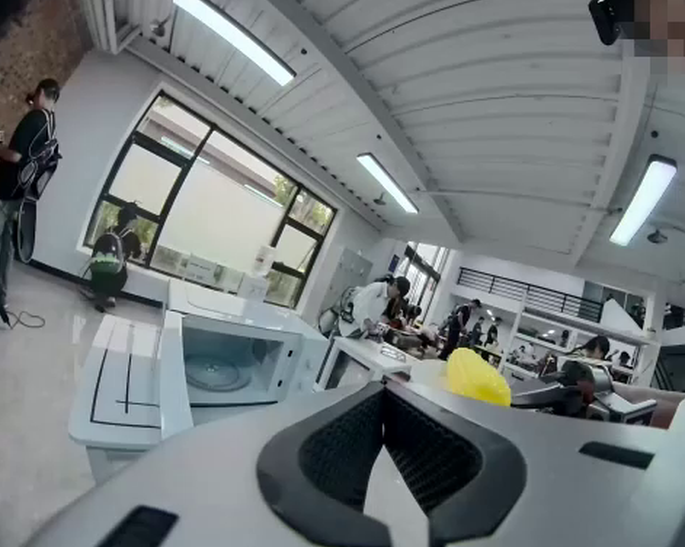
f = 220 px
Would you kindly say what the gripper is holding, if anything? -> Nothing; it appears empty.
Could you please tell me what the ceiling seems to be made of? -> The ceiling seems to be made of corrugated metal panels.
camera to the point at (402, 323) distance pls -> roughly 15.8ft
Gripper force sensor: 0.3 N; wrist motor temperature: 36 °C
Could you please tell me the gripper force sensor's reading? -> 0.3 N
How far away from the viewer does the spot at pixel (231, 365) sit? -> roughly 2.2ft
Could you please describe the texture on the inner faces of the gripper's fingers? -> The inner faces have a dark, bumpy, grid-like texture.
